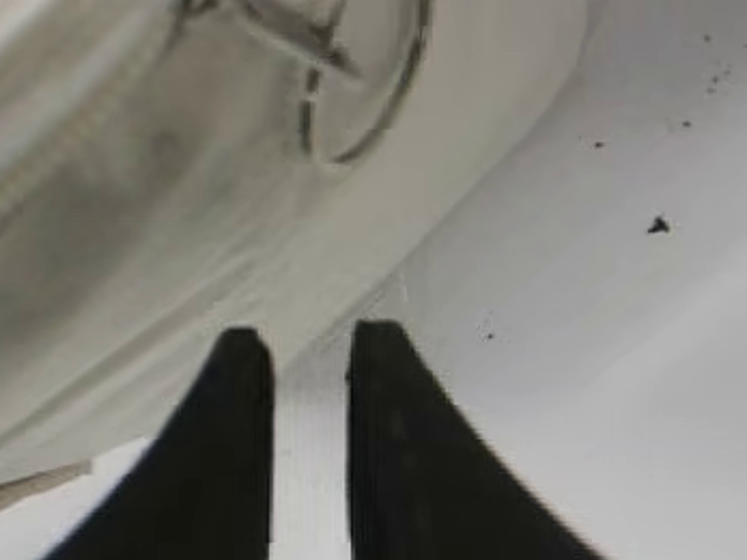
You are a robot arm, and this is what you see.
[INFO] fingertip advance needed to reach the zipper located at (x=362, y=48): 2.1 cm.
[INFO] lateral move to align with the zipper located at (x=362, y=48): Right by 0.7 cm.
